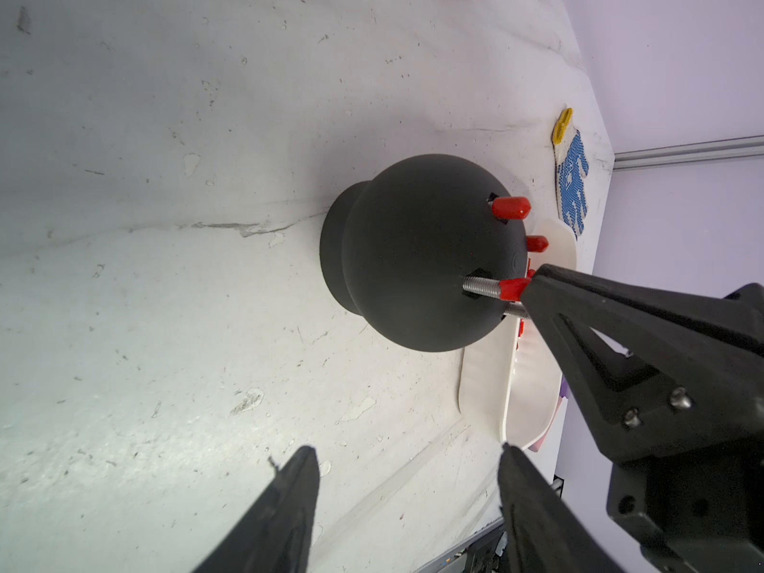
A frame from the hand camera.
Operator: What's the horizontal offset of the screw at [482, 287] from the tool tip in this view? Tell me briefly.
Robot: Best guess: 3.3 centimetres to the right.
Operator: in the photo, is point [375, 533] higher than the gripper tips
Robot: No.
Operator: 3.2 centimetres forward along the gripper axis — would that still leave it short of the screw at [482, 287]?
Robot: yes
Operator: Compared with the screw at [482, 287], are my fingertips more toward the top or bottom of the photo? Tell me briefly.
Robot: The fingertips are nearer the bottom of the photo than the screw at [482, 287].
